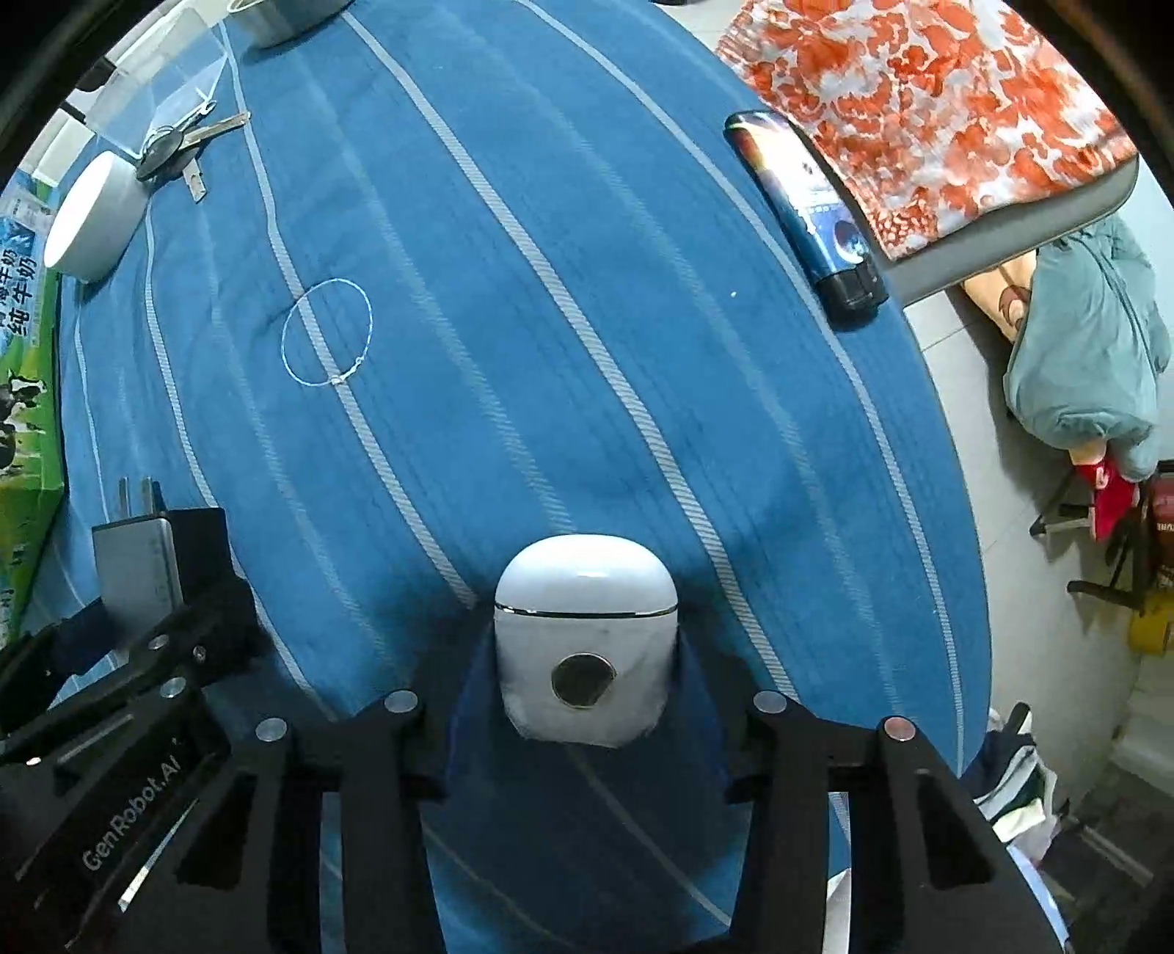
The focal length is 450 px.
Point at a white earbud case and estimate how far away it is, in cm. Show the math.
Pixel: (585, 638)
Opposite edges: (494, 632), (675, 647)
Size in pixels = √((675 - 494)² + (647 - 632)²) = 182 px
Actual size ≈ 4.2 cm
Depth = focal length · actual size / size in pixels = 450 · 4.2 / 182 = 10.4 cm
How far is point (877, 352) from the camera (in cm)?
11.8
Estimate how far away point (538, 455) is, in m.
0.117
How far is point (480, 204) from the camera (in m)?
0.112
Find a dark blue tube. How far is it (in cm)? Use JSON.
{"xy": [807, 205], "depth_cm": 10.6}
